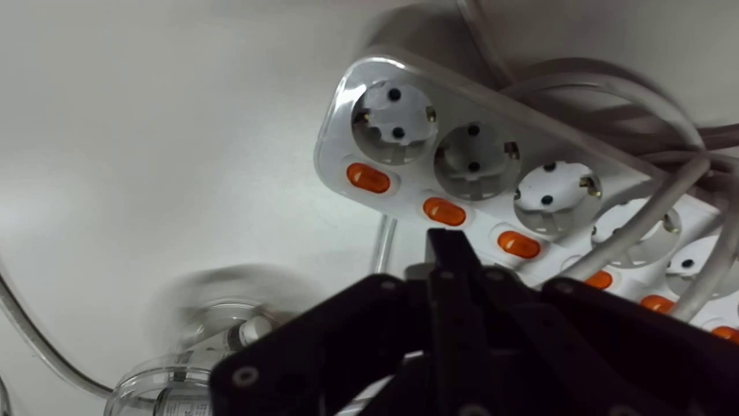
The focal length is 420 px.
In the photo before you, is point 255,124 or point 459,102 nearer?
point 459,102

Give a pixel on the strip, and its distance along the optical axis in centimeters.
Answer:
[496,213], 20.7 centimeters

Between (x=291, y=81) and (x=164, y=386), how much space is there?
19.9 cm

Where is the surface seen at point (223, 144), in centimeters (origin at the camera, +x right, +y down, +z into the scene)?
(-9.0, -4.0, 25.8)

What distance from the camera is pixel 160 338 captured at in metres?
0.320

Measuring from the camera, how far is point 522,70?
0.231 meters

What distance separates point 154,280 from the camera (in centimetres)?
30.0

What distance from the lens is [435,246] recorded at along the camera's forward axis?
0.153 m

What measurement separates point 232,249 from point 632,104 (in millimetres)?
255

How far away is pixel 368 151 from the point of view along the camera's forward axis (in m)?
0.202

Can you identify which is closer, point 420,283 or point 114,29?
point 420,283

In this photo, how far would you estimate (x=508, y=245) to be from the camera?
0.700 feet

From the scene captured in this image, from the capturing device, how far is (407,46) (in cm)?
23.0

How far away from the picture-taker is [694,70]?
0.738 feet

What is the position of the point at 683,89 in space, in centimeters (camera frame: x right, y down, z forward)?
(16.8, -6.5, 22.9)

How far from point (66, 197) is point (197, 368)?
0.142 meters

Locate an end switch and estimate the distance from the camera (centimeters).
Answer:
(368, 177), 20.8 centimeters

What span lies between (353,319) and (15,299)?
1.100 ft

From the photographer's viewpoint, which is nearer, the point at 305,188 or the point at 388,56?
the point at 388,56
